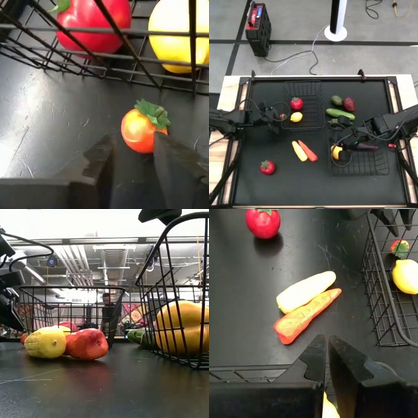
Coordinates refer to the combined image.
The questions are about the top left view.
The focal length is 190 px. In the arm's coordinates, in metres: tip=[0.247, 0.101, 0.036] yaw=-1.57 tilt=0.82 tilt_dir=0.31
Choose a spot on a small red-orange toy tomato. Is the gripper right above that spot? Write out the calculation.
Small red-orange toy tomato: at (141, 129)
Spot straight below the gripper: (140, 144)
Gap right in the picture ≈ 0.002 m
Gap up in the picture ≈ 0.009 m
Picture right, in the arm's axes = (cos(yaw), sin(yaw)) = (cos(-1.57), sin(-1.57)) = (0.001, -1.000)
Picture up, in the arm's axes = (-sin(yaw), cos(yaw)) = (1.000, 0.001)
Move = gap right × picture right + gap up × picture up = 0.002 × (0.001, -1.000) + 0.009 × (1.000, 0.001) = (0.009, -0.002) m
New position = tip + move = (0.247, 0.101) + (0.009, -0.002) = (0.256, 0.099) m
Distance to move = √(0.009² + (-0.002)²) = 0.009 m
Lined up (within 0.02 m)? 0.009 < 0.02, so yes
